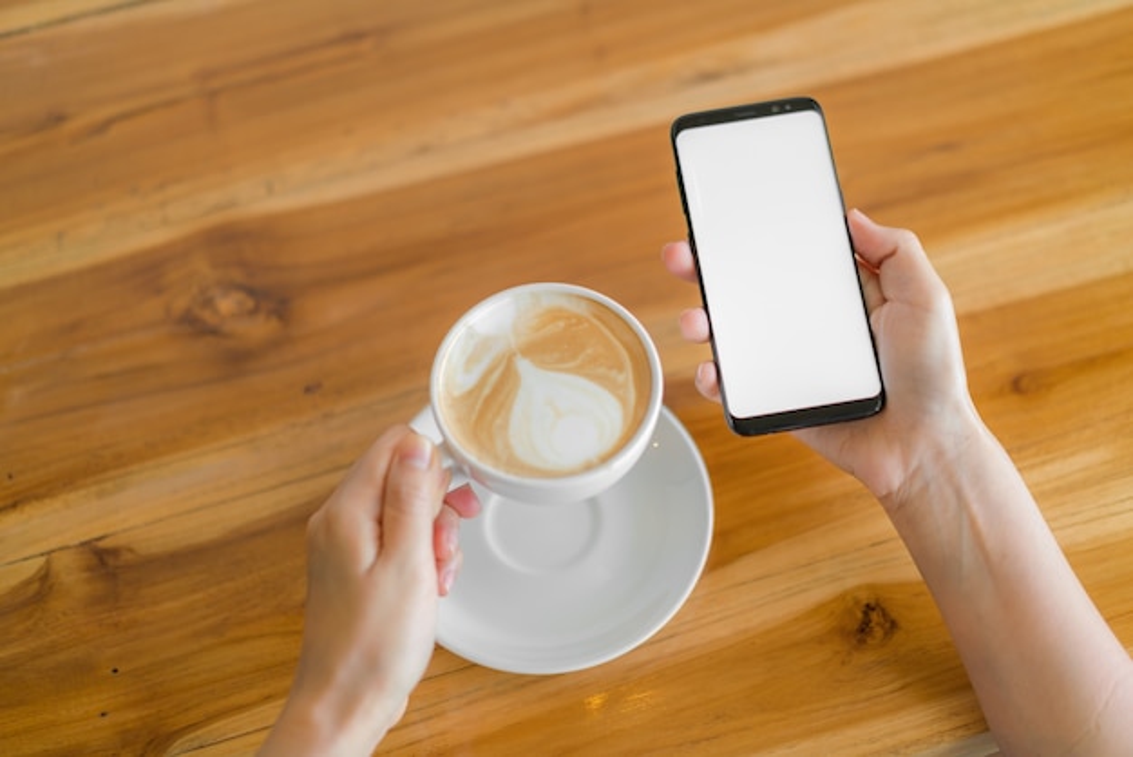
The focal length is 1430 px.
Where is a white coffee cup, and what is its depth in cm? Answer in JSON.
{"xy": [545, 393], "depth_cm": 59.8}
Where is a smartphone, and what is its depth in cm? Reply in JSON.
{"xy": [777, 265], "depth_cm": 64.7}
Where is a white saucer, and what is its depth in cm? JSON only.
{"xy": [580, 564], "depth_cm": 63.7}
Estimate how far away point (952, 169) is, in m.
0.729
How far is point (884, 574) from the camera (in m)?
0.648
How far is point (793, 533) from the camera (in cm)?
65.6
